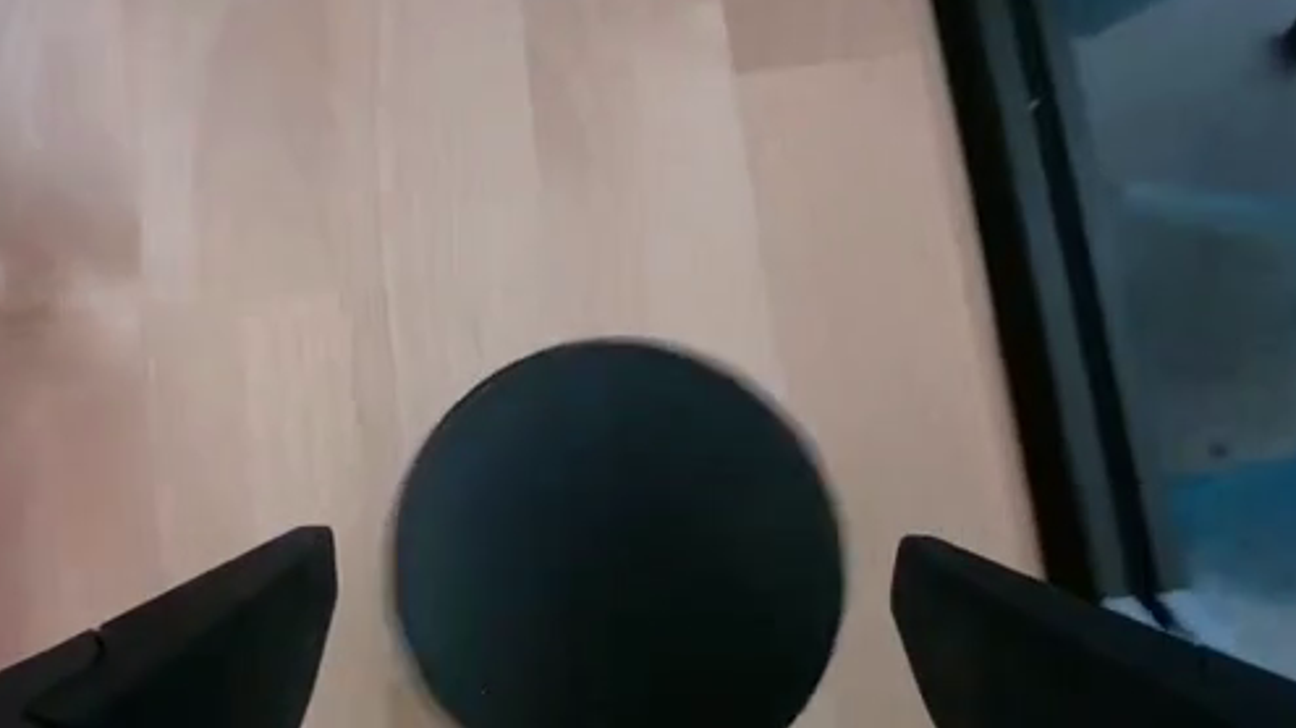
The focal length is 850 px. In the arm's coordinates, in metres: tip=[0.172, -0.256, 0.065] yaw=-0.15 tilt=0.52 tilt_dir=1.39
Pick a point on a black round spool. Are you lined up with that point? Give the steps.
Black round spool: at (619, 564)
Spot straight below the gripper: (609, 568)
Offset right in the picture: about -0.001 m
Offset up in the picture: about 0.000 m
Picture right, in the arm's axes = (cos(yaw), sin(yaw)) = (cos(-0.15), sin(-0.15)) = (0.989, -0.149)
Picture up, in the arm's axes = (-sin(yaw), cos(yaw)) = (0.149, 0.989)
Move = offset right * picture right + offset up * picture up = -0.001 * (0.989, -0.149) + 0.000 * (0.149, 0.989) = (-0.001, 0.000) m
New position = tip + move = (0.172, -0.256) + (-0.001, 0.000) = (0.171, -0.256) m
Distance to move = sqrt((-0.001)^2 + 0.000^2) = 0.001 m
Lined up (within 0.02 m)? 0.001 < 0.02, so yes
